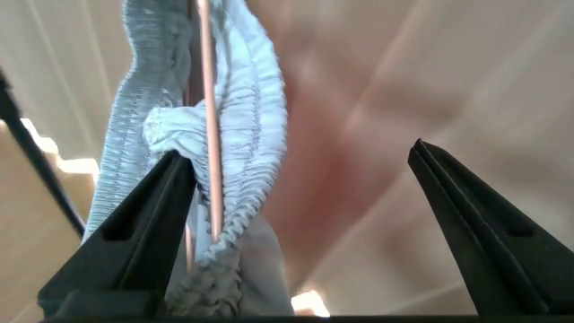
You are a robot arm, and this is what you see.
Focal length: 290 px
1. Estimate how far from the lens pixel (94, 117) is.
around 70cm
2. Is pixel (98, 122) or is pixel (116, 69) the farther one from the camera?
pixel (98, 122)
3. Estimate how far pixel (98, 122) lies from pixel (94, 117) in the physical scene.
around 2cm
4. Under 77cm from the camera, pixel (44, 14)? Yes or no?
yes
